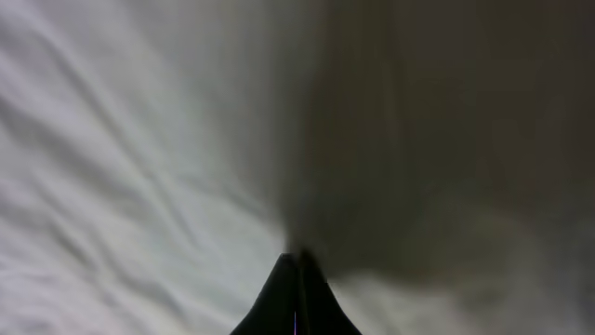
Relative to the camera, the spot at x=75, y=51 sits at a depth of 0.089m.
The spot at x=440, y=246 appears at a camera distance of 0.082m.
The spot at x=104, y=162 is at a depth of 0.103m.
The distance between the lens and the spot at x=299, y=148 is 0.082m.
The z-distance from the camera to the spot at x=395, y=39 is 0.066m.
From where the picture was taken, the spot at x=474, y=303 is about 0.085m away.
From the lens, the spot at x=551, y=147 is about 0.066m away.
The estimated distance from the spot at x=395, y=39 to the spot at x=75, y=51 is 0.091m.
